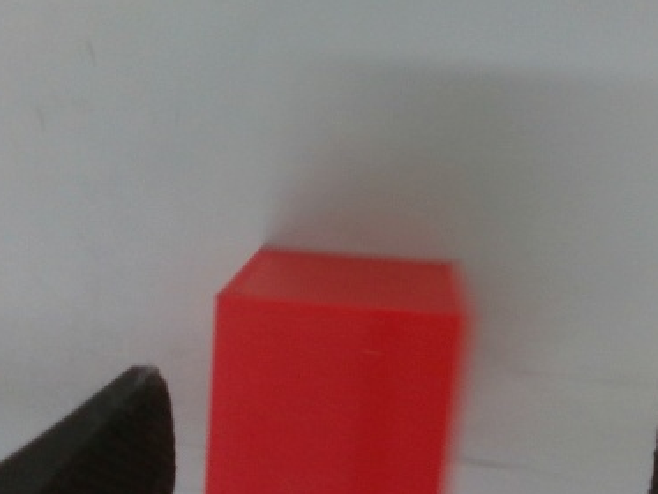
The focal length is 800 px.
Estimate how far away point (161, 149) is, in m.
0.194
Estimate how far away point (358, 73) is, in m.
0.190
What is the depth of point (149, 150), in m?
0.194
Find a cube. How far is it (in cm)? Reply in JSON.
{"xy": [334, 410], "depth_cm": 15.6}
